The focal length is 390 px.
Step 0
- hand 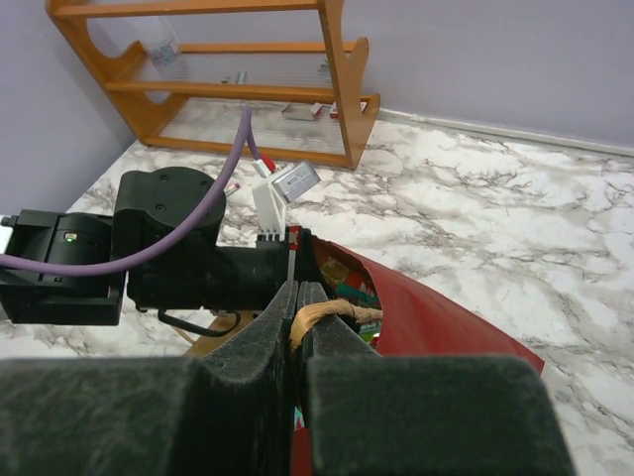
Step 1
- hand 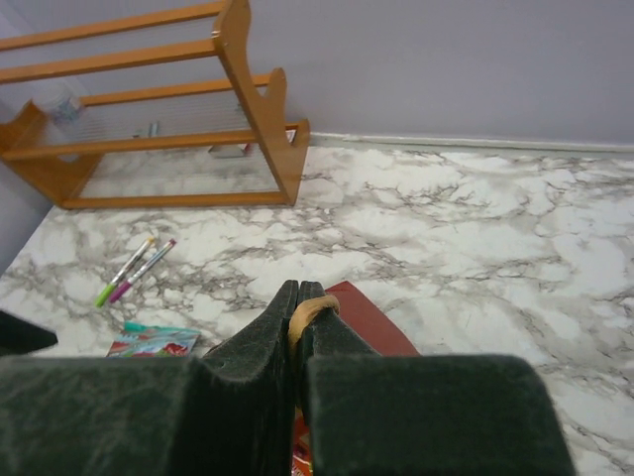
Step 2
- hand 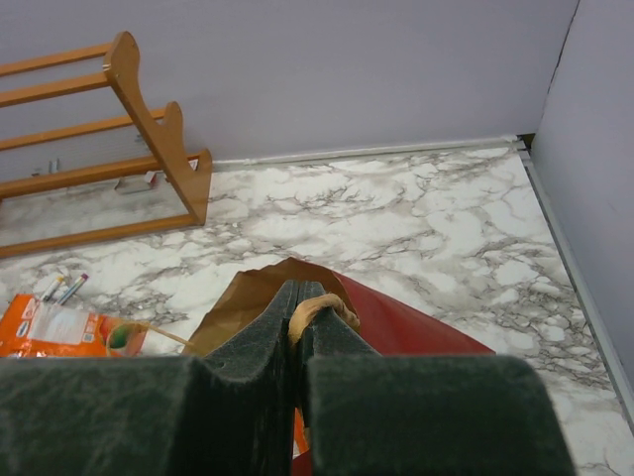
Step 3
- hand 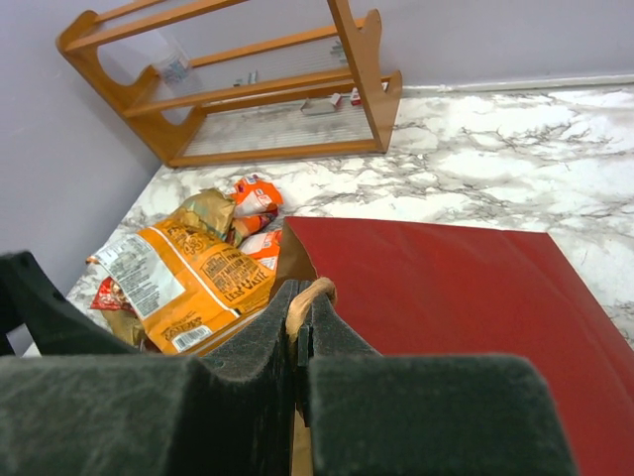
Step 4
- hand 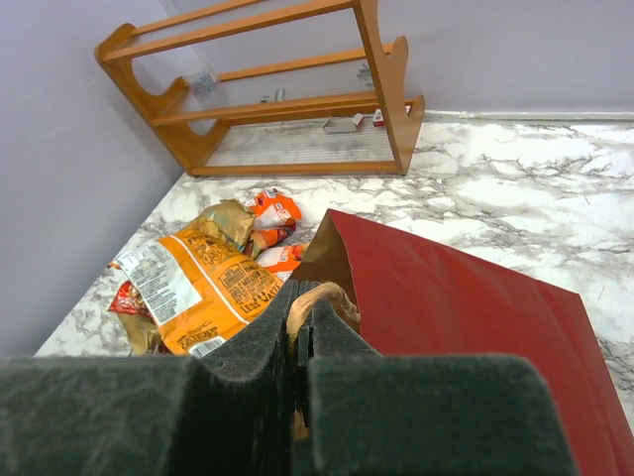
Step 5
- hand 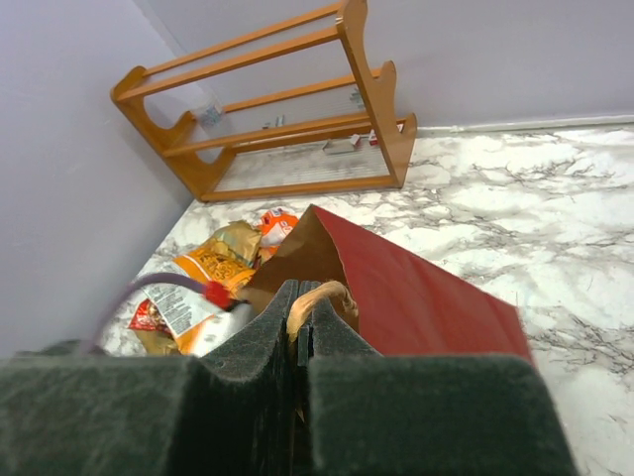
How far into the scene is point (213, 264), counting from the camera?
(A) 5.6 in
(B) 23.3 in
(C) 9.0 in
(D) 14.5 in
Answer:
B
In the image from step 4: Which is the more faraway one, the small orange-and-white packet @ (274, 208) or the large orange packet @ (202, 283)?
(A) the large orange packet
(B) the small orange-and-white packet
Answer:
B
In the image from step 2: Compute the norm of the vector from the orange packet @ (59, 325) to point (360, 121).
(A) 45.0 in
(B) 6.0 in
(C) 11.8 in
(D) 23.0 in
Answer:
D
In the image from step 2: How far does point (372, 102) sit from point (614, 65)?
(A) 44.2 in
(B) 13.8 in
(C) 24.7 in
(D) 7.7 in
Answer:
B
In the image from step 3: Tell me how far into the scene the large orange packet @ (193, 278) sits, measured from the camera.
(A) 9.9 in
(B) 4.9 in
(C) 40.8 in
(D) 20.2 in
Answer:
D
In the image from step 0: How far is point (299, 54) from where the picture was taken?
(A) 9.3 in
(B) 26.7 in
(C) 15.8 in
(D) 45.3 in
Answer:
B
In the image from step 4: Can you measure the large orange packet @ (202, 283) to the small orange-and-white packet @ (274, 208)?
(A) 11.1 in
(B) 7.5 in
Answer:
B
